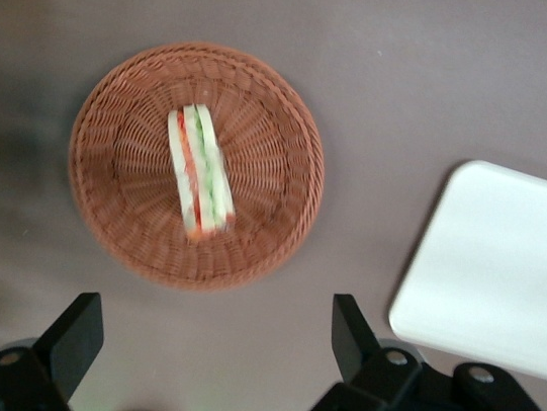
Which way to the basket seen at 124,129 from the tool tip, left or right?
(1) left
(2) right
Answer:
(1)
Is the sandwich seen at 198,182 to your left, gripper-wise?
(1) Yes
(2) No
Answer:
(1)
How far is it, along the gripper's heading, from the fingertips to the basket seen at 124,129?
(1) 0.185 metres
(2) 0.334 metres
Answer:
(2)
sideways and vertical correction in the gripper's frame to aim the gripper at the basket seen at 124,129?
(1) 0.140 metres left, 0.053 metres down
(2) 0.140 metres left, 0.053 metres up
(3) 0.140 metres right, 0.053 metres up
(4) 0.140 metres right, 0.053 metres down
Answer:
(2)
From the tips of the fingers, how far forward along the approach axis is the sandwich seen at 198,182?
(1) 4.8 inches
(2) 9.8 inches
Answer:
(2)
